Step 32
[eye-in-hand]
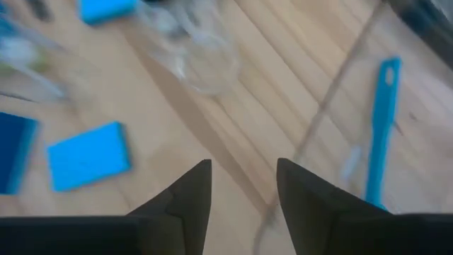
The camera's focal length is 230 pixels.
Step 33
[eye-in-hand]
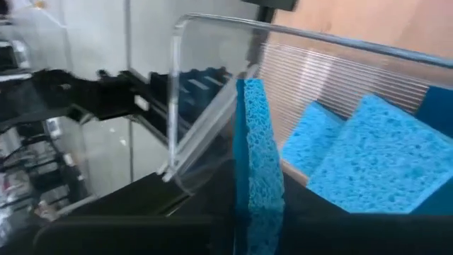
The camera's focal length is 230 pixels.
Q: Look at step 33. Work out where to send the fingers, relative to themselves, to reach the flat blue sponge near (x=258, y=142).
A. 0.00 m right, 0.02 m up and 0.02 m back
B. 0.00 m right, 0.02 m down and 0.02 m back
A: A. 0.00 m right, 0.02 m up and 0.02 m back
